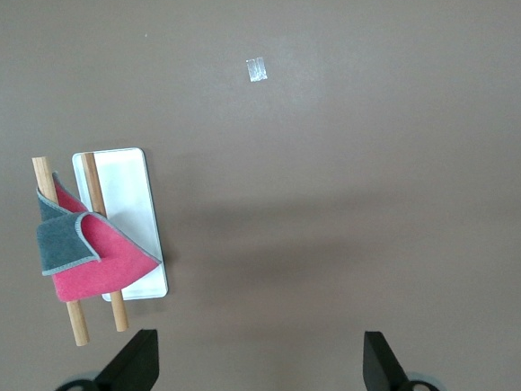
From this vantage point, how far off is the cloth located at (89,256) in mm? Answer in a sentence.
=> Seen from the camera, the cloth lies at a depth of 422 mm.
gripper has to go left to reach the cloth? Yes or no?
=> yes
